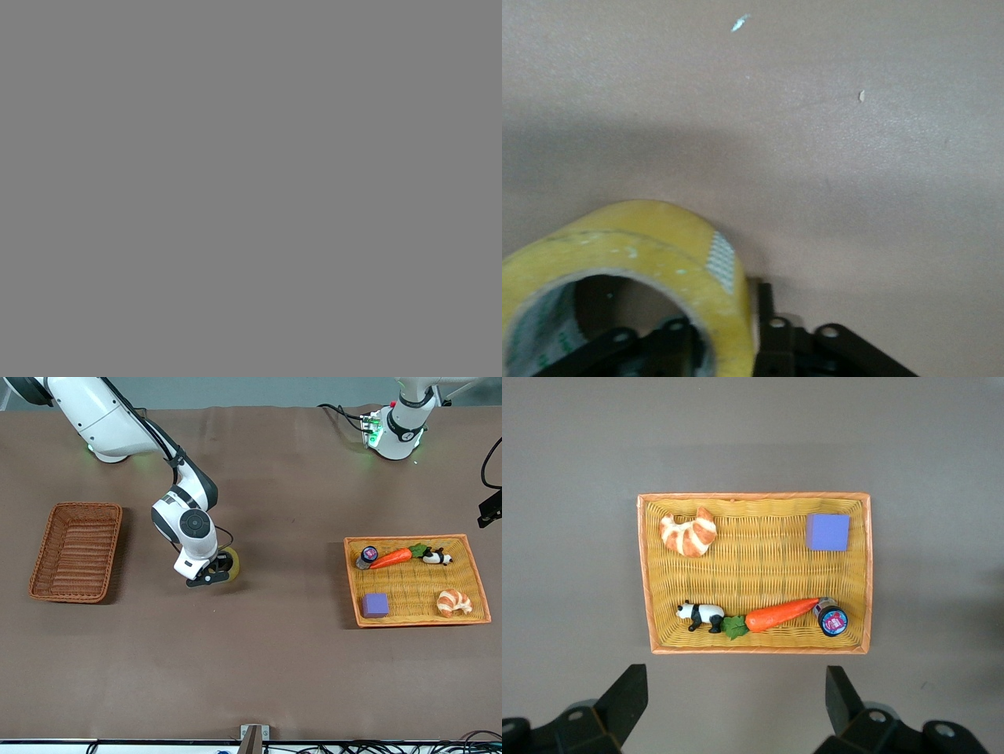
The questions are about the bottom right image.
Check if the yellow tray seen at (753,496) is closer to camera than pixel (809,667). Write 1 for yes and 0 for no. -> 1
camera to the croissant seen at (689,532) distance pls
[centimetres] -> 53.2 cm
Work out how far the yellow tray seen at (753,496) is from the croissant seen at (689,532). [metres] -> 0.128 m
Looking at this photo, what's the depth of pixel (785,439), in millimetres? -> 556 mm
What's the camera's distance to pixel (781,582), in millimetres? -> 587 mm
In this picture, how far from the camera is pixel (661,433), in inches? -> 21.9 in
